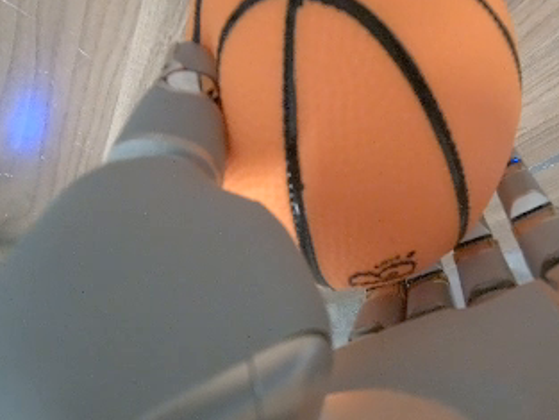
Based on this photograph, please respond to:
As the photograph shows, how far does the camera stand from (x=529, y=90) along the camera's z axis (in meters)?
0.25

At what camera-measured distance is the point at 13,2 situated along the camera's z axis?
0.742 ft

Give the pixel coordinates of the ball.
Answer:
(350, 72)

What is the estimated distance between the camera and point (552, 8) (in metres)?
0.19

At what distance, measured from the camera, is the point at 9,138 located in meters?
0.34

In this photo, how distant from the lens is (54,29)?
0.784 ft

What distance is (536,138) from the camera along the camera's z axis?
0.30m
